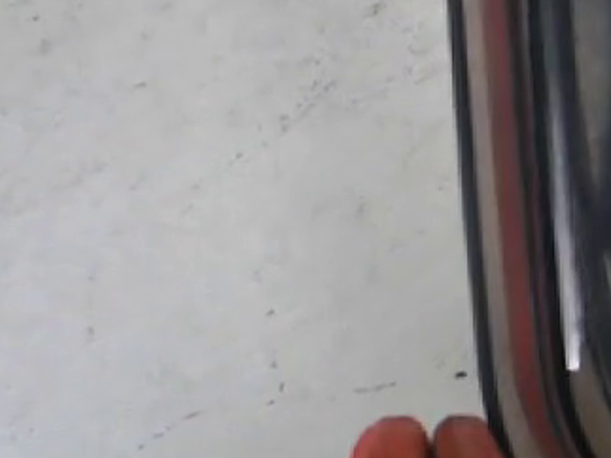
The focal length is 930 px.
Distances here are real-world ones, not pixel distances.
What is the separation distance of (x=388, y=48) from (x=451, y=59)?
0.013 meters

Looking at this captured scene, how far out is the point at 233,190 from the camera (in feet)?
0.649

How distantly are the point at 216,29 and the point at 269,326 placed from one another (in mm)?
63

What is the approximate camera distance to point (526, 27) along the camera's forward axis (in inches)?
7.20

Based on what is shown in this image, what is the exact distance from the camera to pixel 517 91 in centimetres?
18.2

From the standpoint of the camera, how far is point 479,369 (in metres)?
0.191

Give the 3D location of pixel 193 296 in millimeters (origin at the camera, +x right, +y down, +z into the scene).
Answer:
(-23, 14, 199)

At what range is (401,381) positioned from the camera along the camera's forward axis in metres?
0.194

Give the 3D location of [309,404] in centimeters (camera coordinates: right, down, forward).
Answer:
(0.1, 3.7, 19.6)

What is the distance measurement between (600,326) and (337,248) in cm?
5.7

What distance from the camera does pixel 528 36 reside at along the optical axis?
0.183 metres

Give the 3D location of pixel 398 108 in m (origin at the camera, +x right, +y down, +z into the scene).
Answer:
(0.019, -0.025, 0.194)

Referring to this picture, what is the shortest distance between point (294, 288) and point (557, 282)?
55 mm

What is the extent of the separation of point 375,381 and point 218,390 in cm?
3.3

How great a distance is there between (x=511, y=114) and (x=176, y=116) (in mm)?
69

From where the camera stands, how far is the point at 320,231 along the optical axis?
0.196 m

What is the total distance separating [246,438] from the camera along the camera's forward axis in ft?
0.649

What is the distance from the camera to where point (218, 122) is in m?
0.198
